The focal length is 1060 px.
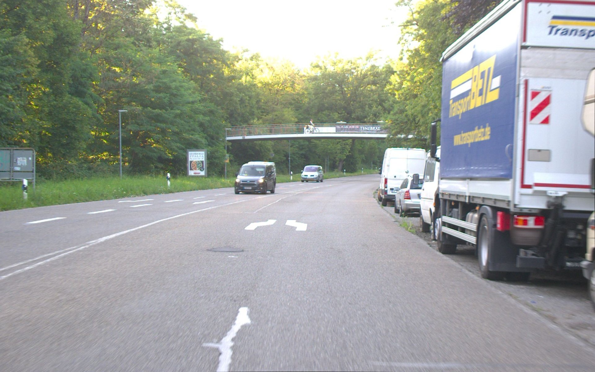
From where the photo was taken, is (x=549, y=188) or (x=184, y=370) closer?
(x=184, y=370)

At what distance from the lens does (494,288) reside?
544 inches

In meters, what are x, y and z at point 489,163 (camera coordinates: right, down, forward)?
(2.91, -0.27, 15.95)

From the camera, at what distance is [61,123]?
198ft

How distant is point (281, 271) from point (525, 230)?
3.78 m

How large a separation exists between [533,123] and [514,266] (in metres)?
2.58

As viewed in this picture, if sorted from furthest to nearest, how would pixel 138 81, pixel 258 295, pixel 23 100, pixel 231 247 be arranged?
pixel 138 81
pixel 23 100
pixel 231 247
pixel 258 295

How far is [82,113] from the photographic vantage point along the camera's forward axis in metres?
60.5

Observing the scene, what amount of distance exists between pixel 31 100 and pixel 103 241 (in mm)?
30217

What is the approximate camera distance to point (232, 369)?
7.99m

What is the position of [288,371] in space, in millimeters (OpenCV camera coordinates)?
(-50, 1408, 7964)

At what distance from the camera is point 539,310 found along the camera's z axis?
38.6 ft

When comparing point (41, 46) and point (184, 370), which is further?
point (41, 46)

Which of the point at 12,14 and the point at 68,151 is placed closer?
the point at 12,14

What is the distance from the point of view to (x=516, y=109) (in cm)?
1389

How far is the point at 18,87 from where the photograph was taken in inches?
1958

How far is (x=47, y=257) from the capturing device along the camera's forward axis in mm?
16870

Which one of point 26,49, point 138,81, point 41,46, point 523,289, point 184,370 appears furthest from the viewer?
point 138,81

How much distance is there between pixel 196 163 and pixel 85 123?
1703 centimetres

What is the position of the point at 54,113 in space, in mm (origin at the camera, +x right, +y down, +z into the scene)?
(-13539, -3843, 59659)

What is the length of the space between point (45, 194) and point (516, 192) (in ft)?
89.7

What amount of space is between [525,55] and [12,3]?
45.3 meters

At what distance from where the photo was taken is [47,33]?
190 ft
